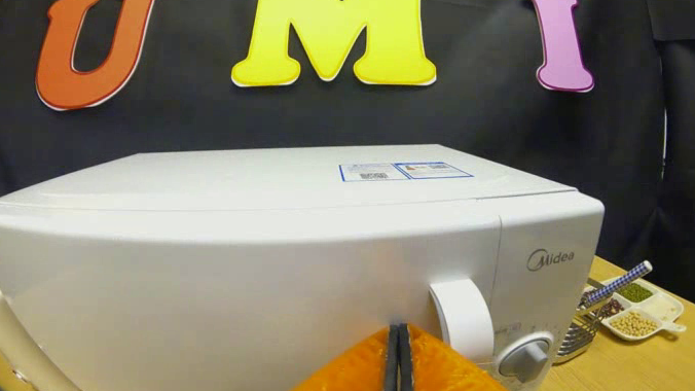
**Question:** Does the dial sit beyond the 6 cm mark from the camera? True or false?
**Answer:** true

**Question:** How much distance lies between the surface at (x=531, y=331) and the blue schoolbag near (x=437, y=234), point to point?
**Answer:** The camera can't see the blue schoolbag from here.

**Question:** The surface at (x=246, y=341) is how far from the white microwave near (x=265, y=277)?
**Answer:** 4.3 cm

